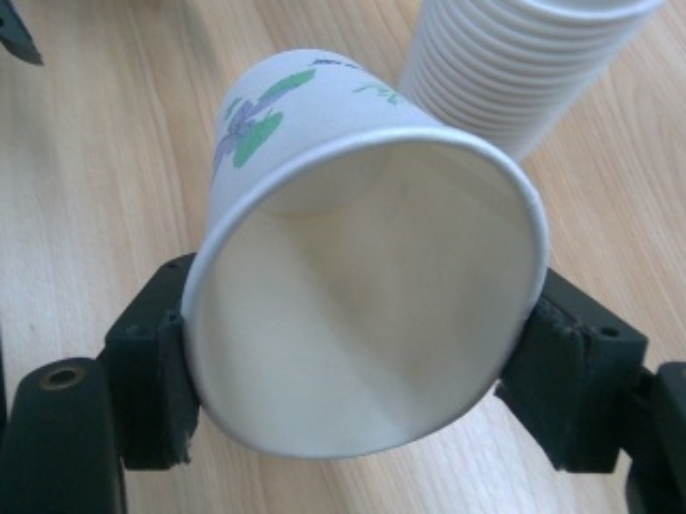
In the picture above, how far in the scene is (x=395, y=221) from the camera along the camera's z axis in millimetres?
126

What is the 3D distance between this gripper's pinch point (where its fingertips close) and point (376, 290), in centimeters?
0.9

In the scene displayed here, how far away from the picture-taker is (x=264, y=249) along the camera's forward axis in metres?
0.133

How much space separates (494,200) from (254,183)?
42 mm

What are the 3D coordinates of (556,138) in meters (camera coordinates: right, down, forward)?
(0.107, -0.060, 0.244)

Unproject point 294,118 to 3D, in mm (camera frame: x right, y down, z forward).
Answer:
(-7, -21, 71)

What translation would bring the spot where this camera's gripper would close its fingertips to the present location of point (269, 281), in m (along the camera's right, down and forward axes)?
(-0.019, 0.000, 0.007)

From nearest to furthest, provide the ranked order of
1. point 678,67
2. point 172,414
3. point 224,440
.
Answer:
point 172,414, point 224,440, point 678,67

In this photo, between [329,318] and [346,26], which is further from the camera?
[346,26]

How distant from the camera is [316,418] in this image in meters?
0.087

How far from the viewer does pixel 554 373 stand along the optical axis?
3.04 inches

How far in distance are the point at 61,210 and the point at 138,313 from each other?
171 mm

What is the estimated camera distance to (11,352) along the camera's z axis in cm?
18.4

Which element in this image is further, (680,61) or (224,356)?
(680,61)

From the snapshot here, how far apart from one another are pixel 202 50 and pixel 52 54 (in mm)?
80

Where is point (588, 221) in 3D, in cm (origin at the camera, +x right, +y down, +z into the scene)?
(11.5, -1.7, 22.9)

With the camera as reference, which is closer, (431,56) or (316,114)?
(316,114)

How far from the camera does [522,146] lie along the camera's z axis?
20.7cm

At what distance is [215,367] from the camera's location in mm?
78

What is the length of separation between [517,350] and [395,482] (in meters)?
0.121

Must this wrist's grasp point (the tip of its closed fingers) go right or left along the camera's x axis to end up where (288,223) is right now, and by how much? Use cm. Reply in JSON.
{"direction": "left", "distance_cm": 1.8}

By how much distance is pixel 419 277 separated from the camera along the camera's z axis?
0.346 feet

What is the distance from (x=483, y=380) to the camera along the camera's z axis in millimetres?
86

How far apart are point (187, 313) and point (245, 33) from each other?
8.92 inches

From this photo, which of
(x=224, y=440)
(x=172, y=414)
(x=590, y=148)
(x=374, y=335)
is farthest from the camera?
(x=590, y=148)

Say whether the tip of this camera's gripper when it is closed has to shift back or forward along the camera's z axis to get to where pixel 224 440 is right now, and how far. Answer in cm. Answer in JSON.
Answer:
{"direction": "forward", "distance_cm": 6.9}

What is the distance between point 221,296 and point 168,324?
2.5cm
